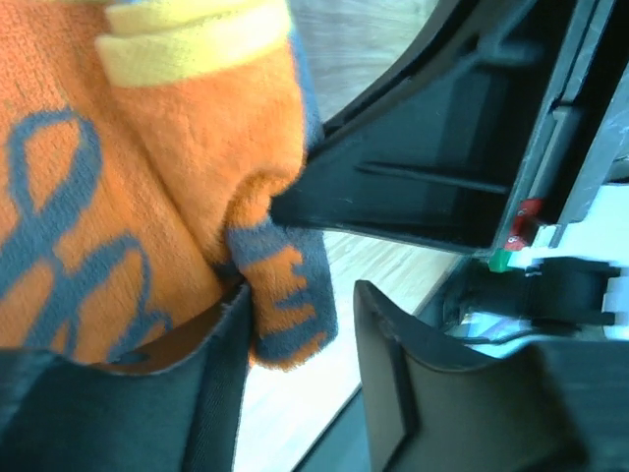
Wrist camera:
Does reaching the orange-printed towel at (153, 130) mean moving the hand left or right?
=> Left
